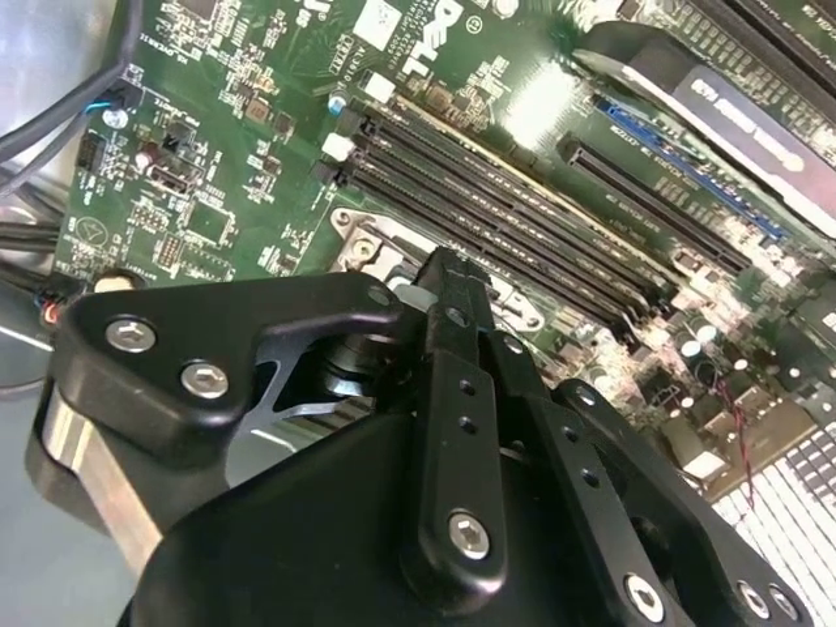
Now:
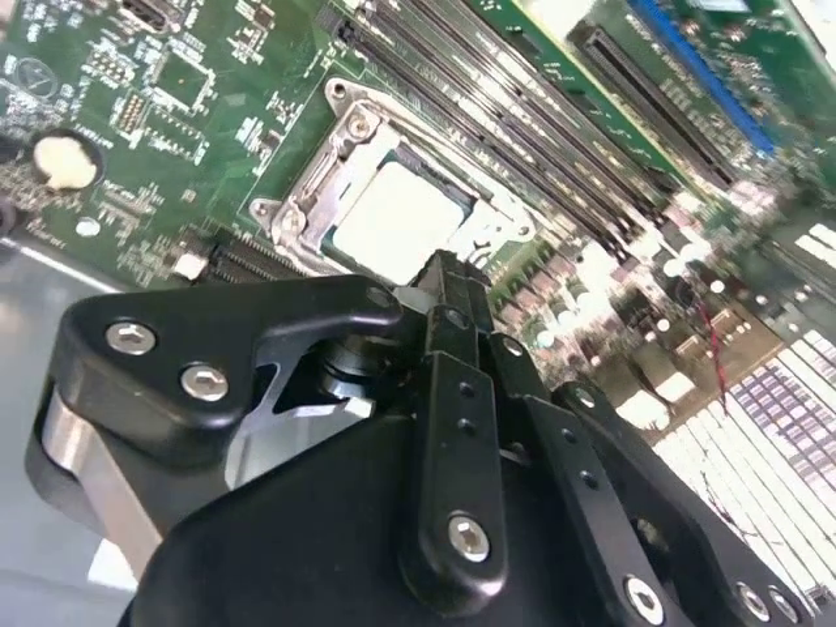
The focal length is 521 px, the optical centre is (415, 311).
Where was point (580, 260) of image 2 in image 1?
[595, 344]
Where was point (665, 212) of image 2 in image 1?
[673, 301]
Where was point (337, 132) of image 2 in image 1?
[345, 254]
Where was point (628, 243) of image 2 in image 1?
[639, 331]
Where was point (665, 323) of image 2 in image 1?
[689, 400]
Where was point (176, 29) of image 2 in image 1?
[200, 183]
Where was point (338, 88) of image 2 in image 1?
[343, 215]
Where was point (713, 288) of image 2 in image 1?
[737, 366]
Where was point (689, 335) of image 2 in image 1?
[718, 409]
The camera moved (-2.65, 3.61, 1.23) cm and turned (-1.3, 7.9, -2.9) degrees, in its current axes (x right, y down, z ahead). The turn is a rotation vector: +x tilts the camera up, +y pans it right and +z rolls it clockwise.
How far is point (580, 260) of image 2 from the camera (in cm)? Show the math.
In image 1: (595, 344)
Lens distortion: small
With the camera's turn undone = (595, 344) rotated by (1.3, -7.9, 2.9) degrees = (516, 338)
Disparity in y = 338 - 260 = 78 px
Pixels from centre = 338 - 311 = 27 px
Depth = (focal length * move down - pixels from centre * move ahead) / disparity = (521 * 3.61 - 27 * 1.23) / 78 = (1880.81 - 33.21) / 78 = 1847.6 / 78 = 23.7 cm
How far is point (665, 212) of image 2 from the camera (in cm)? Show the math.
In image 1: (673, 301)
Lens distortion: small
With the camera's turn undone = (673, 301) rotated by (1.3, -7.9, 2.9) degrees = (589, 301)
Disparity in y = 301 - 212 = 89 px
Pixels from centre = 301 - 311 = -10 px
Depth = (focal length * move down - pixels from centre * move ahead) / disparity = (521 * 3.61 - (-10) * 1.23) / 89 = (1880.81 - (-12.3)) / 89 = 1893.11 / 89 = 21.3 cm
